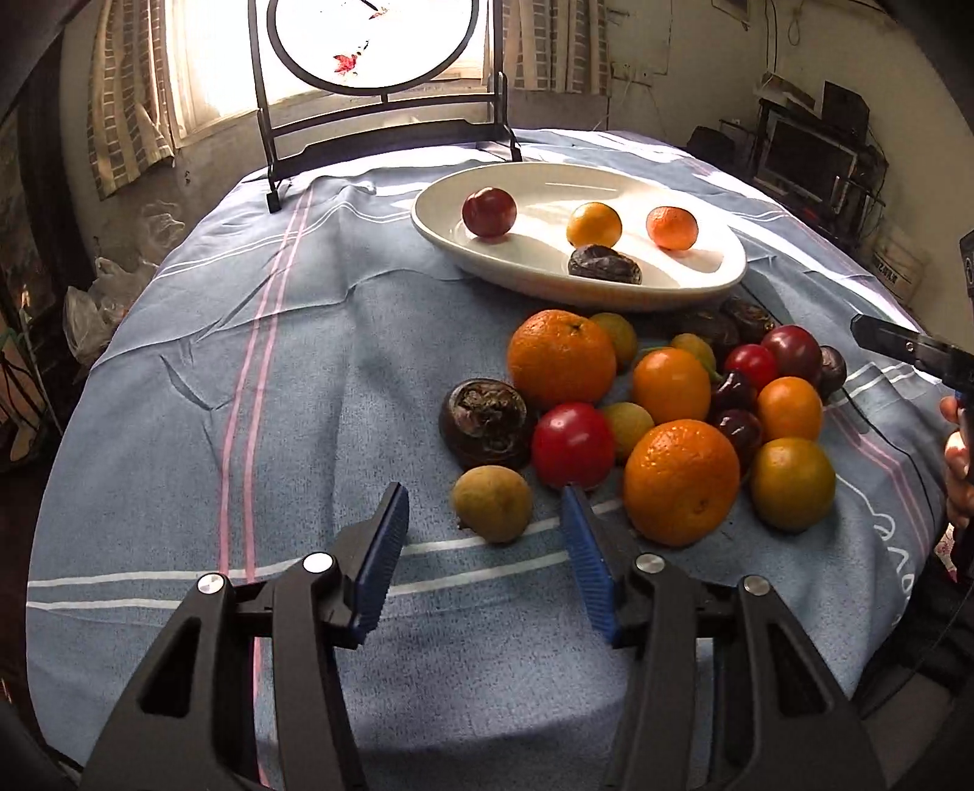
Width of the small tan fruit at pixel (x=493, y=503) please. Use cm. 2.7 cm
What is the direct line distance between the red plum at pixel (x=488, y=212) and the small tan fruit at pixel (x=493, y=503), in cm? 20.4 cm
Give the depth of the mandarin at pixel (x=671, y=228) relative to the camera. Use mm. 235 mm
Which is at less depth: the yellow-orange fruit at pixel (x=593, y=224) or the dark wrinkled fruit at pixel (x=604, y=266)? the dark wrinkled fruit
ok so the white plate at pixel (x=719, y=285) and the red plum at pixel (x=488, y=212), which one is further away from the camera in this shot the red plum
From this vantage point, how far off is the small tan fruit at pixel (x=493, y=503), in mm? 112 mm
